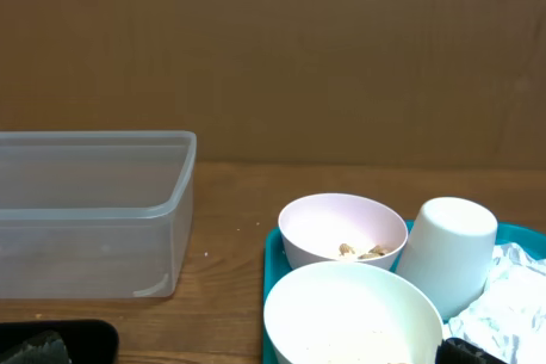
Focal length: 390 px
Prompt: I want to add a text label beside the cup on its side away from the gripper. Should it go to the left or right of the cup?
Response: Right.

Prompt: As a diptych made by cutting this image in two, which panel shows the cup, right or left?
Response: Right.

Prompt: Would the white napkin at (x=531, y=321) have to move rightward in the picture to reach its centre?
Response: No.

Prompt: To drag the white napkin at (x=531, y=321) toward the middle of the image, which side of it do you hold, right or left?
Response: Left.

